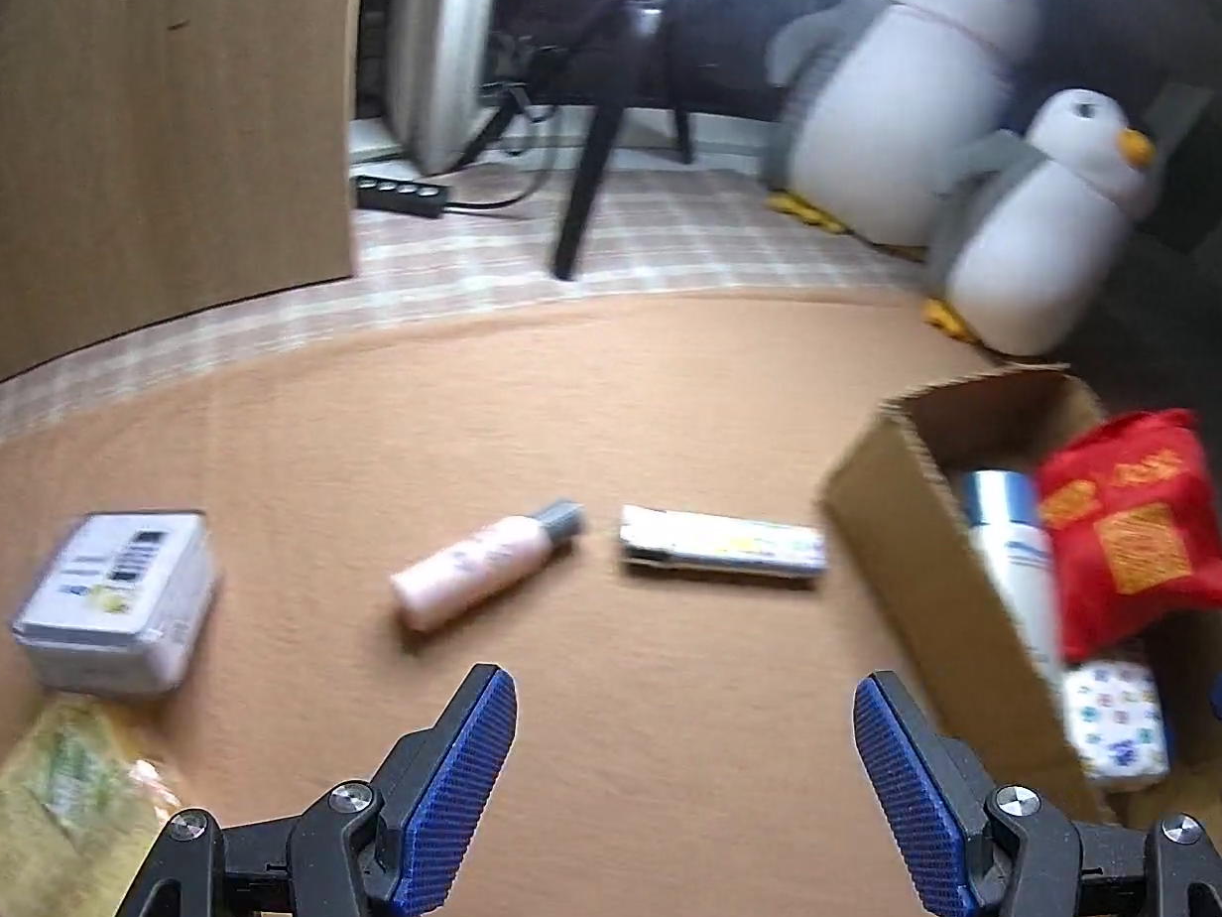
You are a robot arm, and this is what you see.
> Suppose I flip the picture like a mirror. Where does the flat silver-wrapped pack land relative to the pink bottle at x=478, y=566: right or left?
Left
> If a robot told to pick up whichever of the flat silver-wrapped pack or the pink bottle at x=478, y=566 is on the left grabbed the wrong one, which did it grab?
The flat silver-wrapped pack
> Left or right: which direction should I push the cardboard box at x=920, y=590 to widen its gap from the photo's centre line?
Right
